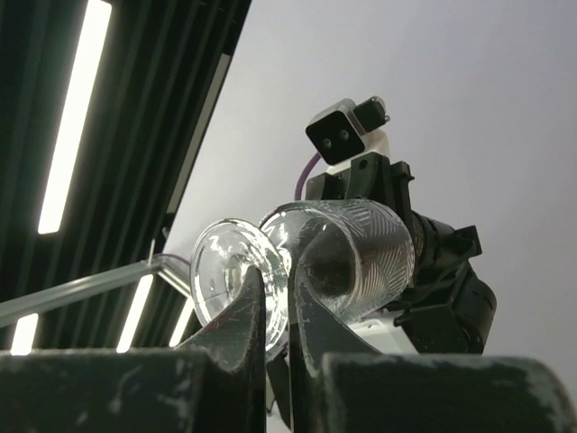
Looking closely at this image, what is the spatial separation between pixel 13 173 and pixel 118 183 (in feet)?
1.972

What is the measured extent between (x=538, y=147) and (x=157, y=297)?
3.171 meters

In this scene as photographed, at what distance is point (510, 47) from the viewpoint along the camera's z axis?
0.614 m

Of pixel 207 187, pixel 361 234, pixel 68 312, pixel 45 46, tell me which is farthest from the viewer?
pixel 68 312

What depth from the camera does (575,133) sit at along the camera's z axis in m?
0.588

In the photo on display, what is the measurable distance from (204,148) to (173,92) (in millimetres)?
1566

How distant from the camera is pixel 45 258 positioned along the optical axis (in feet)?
6.978

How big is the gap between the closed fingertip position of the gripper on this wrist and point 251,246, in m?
0.020

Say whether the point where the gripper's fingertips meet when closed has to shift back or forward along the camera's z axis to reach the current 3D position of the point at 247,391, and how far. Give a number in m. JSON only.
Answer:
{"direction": "back", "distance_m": 0.104}

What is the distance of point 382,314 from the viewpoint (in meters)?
0.381

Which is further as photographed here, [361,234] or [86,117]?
[86,117]

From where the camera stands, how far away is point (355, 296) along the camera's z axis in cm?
18.3

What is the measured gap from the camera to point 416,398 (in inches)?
1.22

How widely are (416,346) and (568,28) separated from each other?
550 millimetres

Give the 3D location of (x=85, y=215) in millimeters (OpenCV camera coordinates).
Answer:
(-1153, -7, 2216)

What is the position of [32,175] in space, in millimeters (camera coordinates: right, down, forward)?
(-1209, -194, 1845)

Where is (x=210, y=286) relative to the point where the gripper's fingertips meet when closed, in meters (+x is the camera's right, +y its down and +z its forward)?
(-0.033, 0.010, 0.027)

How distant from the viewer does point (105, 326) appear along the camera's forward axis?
2853mm

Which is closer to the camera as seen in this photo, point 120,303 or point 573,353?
point 573,353

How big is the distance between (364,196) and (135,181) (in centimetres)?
237.8

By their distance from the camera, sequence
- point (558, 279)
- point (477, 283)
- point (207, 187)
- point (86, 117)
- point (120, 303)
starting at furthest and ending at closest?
point (120, 303) > point (86, 117) > point (207, 187) > point (558, 279) > point (477, 283)

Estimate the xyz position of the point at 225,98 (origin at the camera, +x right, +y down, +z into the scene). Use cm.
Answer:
(-14.4, -27.0, 89.8)

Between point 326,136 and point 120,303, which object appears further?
point 120,303

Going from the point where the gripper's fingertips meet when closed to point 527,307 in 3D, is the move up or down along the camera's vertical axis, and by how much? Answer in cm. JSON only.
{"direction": "down", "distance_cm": 13.3}

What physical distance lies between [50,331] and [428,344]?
2698 mm

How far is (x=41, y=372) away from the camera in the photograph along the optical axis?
1.28 inches

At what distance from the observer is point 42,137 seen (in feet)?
5.919
